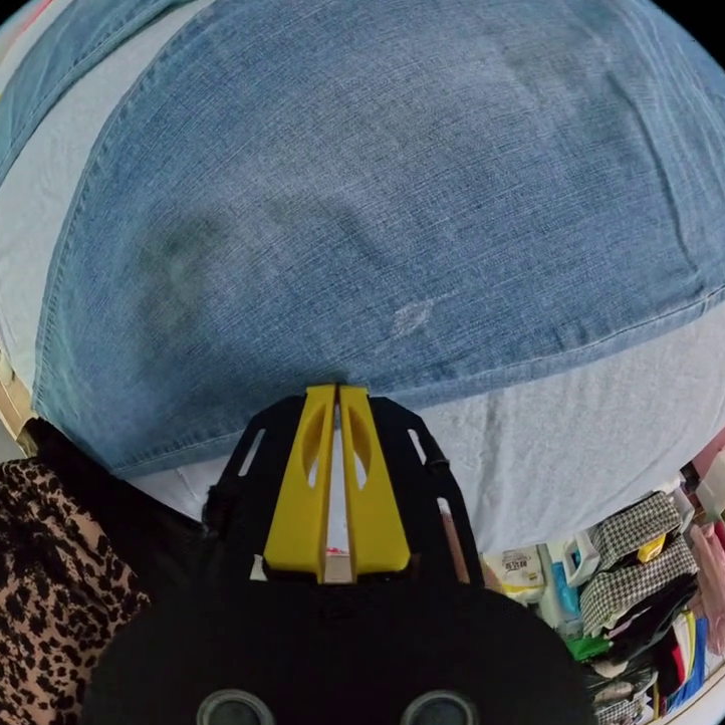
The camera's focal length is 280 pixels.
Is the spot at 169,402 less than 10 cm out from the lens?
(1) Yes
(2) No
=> 2
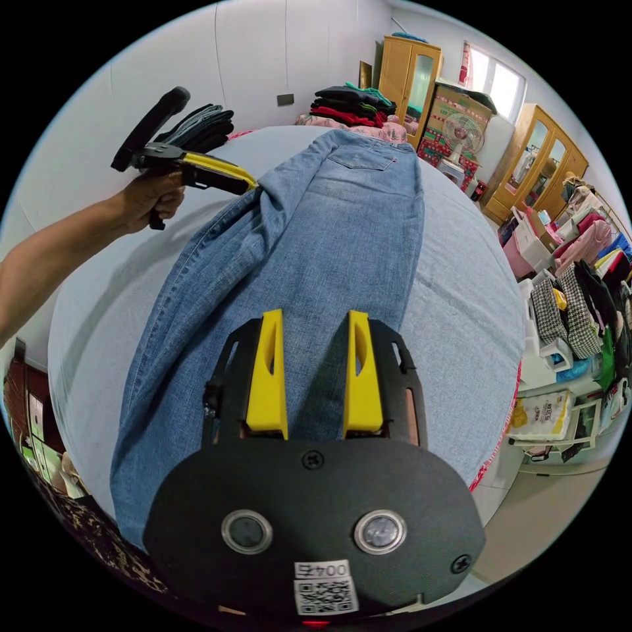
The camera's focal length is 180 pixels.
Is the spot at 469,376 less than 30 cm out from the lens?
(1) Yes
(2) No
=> 1
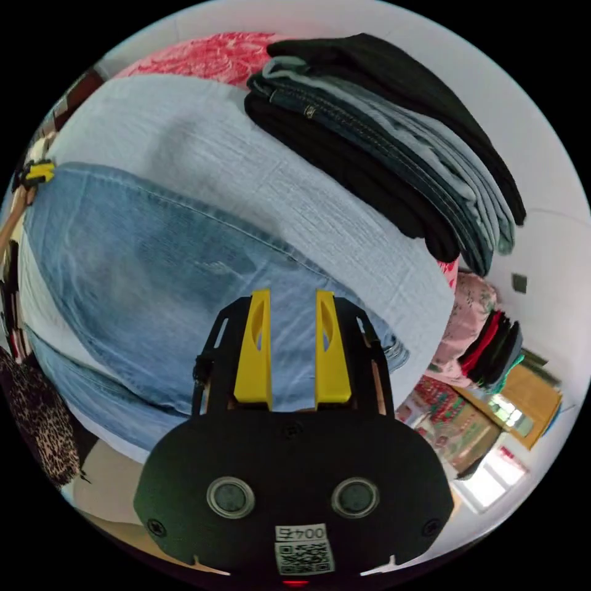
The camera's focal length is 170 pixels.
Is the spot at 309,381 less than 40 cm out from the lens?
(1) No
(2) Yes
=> 2
